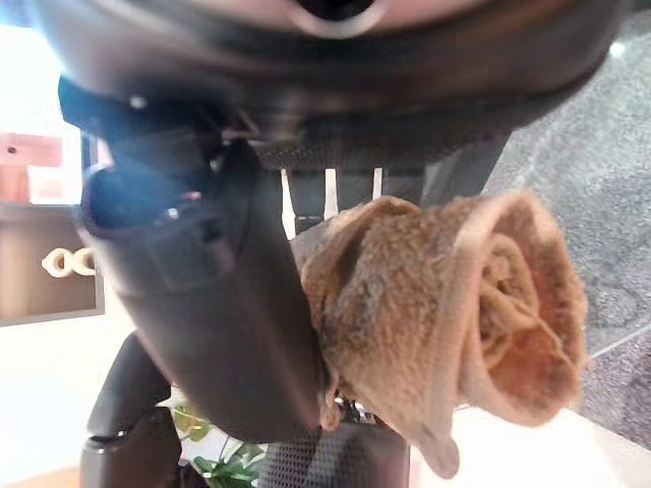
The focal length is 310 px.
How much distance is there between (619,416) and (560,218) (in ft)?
1.06

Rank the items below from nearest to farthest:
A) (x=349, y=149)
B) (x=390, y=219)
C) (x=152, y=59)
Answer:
1. (x=152, y=59)
2. (x=349, y=149)
3. (x=390, y=219)

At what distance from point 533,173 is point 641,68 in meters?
0.19

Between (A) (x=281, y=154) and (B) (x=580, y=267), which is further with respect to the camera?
(B) (x=580, y=267)

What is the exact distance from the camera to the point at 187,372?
6.5 cm

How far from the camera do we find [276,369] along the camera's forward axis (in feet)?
0.23

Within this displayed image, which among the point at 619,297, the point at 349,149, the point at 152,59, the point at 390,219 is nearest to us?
the point at 152,59

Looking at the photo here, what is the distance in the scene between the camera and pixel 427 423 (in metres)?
0.08

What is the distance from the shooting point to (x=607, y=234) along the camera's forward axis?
0.47 meters

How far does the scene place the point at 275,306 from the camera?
0.07 meters

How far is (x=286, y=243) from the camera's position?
0.220ft

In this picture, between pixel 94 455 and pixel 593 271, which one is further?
pixel 593 271

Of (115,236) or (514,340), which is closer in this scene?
(115,236)

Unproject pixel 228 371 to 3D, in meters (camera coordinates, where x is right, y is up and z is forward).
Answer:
(-0.020, -0.025, 0.066)

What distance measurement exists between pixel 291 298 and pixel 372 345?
0.03 m

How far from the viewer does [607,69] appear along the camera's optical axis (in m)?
0.46

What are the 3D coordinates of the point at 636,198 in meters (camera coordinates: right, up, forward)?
(0.450, 0.081, 0.439)

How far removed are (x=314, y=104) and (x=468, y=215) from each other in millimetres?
47

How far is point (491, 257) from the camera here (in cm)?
7.9

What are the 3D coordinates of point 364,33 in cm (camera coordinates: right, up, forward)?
(0.5, 2.9, 4.0)

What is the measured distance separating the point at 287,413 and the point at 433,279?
0.05m

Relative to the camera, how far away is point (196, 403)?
71mm

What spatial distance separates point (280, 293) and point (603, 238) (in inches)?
23.89
